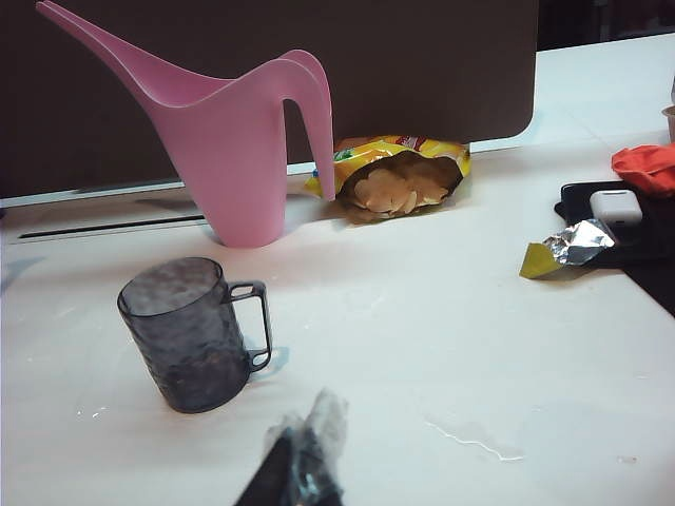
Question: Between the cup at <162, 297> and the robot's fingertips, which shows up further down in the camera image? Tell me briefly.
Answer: In the camera image, the robot's fingertips appear further down.

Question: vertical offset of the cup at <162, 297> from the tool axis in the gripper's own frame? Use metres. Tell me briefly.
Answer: The gripper should go 0.146 metres down.

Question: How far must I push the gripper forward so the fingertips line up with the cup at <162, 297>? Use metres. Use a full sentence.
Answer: For the fingertips to be even with the cup at <162, 297>, the arm must advance 0.237 metres.

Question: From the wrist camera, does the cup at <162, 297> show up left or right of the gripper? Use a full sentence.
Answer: Relative to my fingers, the cup at <162, 297> is on my left.

